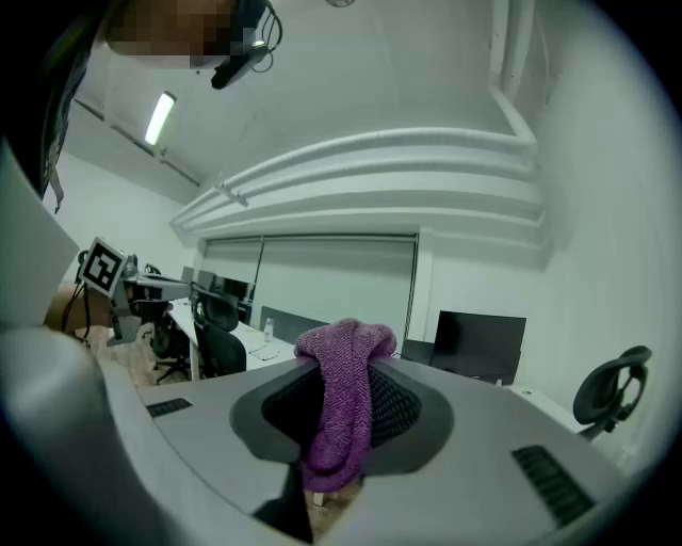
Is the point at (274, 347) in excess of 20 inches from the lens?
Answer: Yes
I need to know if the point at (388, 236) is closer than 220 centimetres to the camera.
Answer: Yes
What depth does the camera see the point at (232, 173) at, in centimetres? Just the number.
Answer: 217.6
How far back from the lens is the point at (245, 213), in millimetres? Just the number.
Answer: 1732
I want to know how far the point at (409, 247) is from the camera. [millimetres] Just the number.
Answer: 1260
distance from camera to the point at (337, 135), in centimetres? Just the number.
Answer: 145.8
